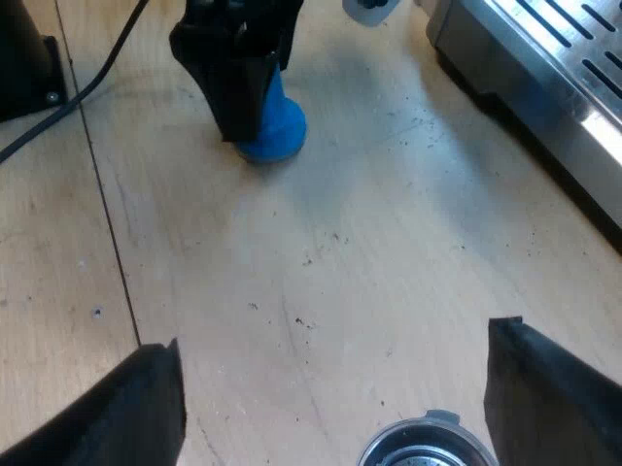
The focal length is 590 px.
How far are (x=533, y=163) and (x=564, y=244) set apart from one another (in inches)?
2.36

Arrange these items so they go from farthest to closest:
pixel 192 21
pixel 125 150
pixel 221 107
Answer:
pixel 125 150 → pixel 221 107 → pixel 192 21

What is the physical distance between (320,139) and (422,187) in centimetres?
7.6

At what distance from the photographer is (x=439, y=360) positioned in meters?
0.295

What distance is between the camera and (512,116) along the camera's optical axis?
15.23 inches

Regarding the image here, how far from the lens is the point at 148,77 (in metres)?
0.429

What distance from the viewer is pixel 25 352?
1.014 ft

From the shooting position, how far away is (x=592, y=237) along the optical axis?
332 mm

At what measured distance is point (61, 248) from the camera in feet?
1.135

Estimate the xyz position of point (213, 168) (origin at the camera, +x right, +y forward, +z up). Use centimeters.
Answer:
(-6.7, 37.6, 4.8)

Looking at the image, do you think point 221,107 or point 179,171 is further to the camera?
point 179,171

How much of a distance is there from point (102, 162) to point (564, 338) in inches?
11.49

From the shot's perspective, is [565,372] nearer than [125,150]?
Yes

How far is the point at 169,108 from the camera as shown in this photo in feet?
1.343

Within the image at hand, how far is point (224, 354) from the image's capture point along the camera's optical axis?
30.3 cm

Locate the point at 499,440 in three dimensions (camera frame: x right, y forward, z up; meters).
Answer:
(0.033, 0.110, -0.036)

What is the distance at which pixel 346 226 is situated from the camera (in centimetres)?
34.5

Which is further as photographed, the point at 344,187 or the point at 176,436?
the point at 344,187

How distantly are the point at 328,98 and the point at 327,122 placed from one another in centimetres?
2.3

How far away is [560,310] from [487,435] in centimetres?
7.9

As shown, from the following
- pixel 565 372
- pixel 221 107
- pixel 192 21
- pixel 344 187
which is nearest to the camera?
pixel 565 372

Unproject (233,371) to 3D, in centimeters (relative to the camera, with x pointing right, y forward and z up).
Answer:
(-4.3, 29.8, -6.4)

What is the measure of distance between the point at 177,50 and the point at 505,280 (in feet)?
0.677
